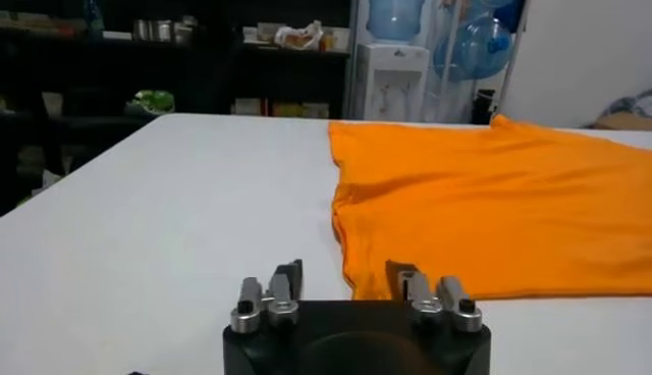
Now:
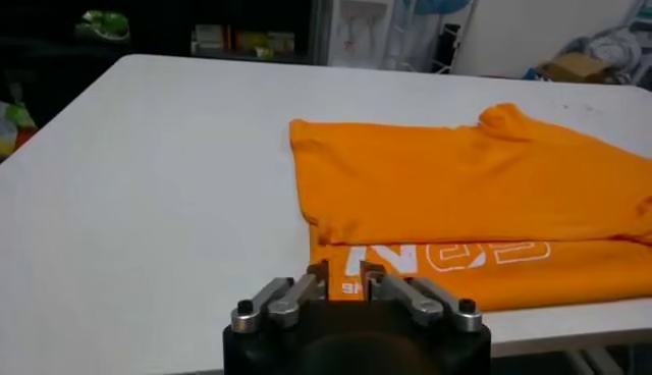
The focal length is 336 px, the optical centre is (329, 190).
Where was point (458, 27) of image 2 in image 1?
[493, 91]
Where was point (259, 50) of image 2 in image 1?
hidden
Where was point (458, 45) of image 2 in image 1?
[495, 108]
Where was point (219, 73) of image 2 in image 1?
[259, 128]
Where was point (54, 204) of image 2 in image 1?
[38, 275]
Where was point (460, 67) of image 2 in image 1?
hidden
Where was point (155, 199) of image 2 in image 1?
[172, 268]
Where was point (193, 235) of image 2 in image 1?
[219, 325]
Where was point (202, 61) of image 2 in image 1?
[241, 118]
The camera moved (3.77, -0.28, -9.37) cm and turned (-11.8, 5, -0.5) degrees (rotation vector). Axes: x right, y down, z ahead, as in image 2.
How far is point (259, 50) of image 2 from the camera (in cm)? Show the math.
Match in image 1: hidden, so can't triangulate
Depth ≈ 172.9 cm
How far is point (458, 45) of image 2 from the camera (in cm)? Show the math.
Match in image 1: (495, 108)
Lens distortion: small
Corrected for the turn = (495, 108) rotated by (11.8, -5, 0.5) degrees = (472, 36)
Parallax in x = 472 - 458 = 14 px
Pixels from centre = 472 - 329 = 143 px
Depth = (focal length × move right - pixels from centre × move ahead) / parallax = (336 × 3.77 - 143 × (-9.37)) / 14 = (1266.72 - (-1339.91)) / 14 = 2606.63 / 14 = 186.2 cm
